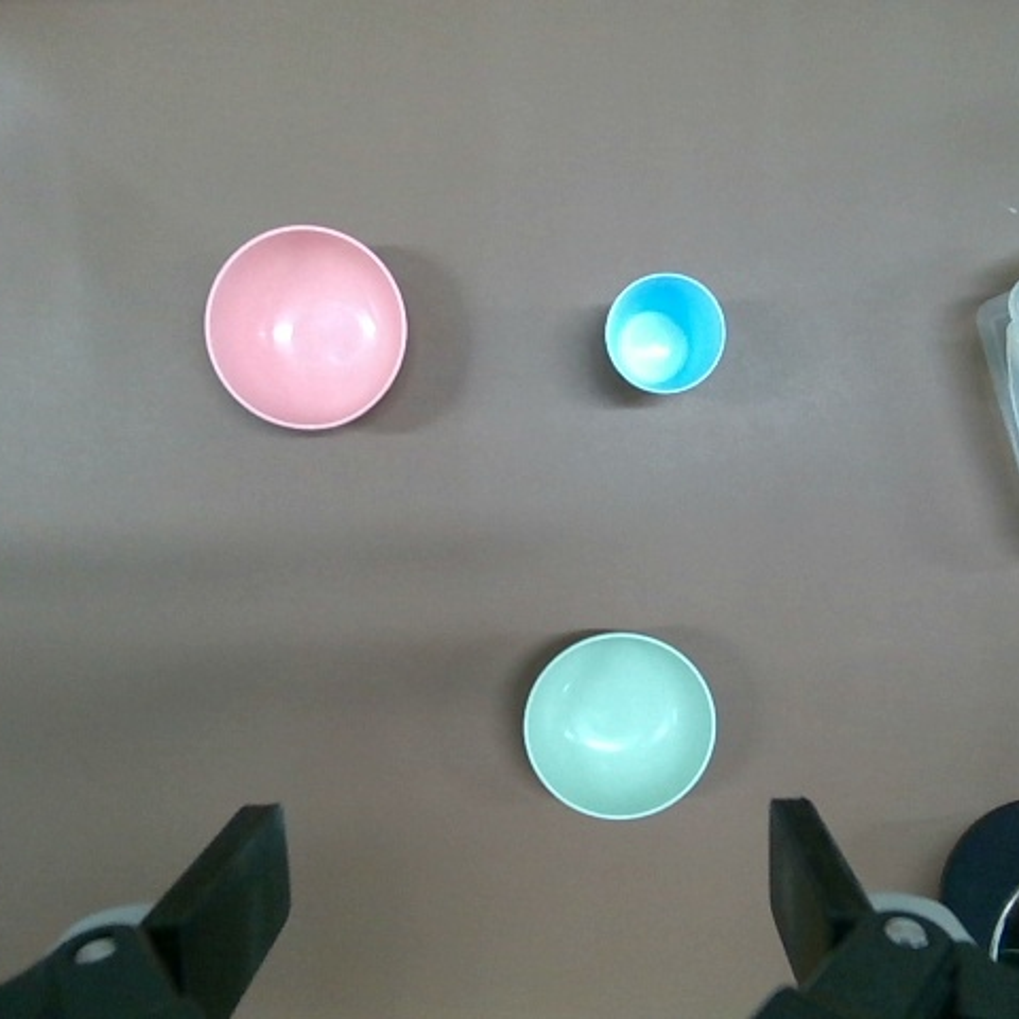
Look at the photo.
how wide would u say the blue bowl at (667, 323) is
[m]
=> I'd estimate 0.08 m.
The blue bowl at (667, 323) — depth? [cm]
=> It's roughly 59 cm from the lens.
